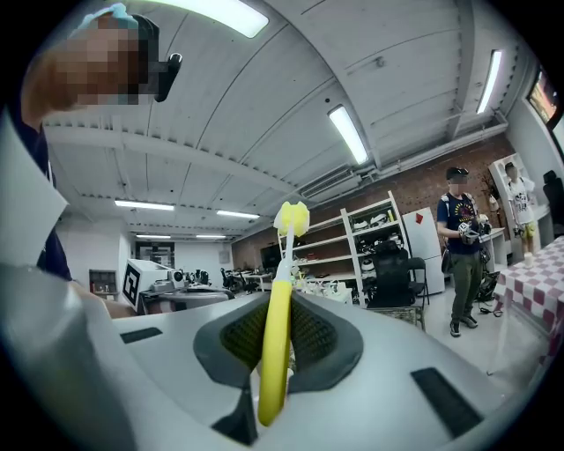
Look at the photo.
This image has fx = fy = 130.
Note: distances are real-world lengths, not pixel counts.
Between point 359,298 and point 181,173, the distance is 3.94 metres.
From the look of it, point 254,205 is 3.74 metres from the camera.
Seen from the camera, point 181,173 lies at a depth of 1.86 metres.
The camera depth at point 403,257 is 1.35 metres.
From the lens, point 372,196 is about 2.69 metres away.
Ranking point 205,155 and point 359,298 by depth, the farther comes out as point 359,298.
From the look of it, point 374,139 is 1.63 metres from the camera.
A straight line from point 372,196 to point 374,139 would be 1.41 metres long.
